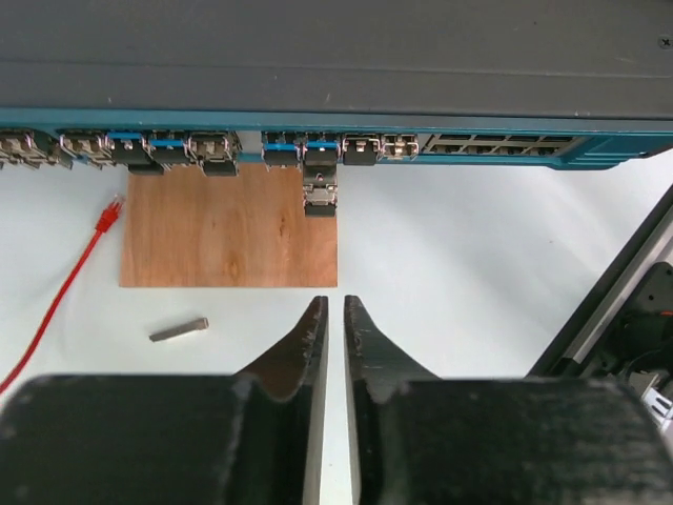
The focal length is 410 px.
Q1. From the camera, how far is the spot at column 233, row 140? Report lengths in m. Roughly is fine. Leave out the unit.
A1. 0.16

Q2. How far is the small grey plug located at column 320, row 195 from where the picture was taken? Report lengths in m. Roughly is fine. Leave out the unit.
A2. 0.18

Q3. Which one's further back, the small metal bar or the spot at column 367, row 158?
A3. small metal bar

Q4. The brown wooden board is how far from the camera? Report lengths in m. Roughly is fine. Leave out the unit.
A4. 0.43

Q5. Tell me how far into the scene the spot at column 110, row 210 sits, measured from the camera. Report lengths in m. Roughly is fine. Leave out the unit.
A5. 0.42

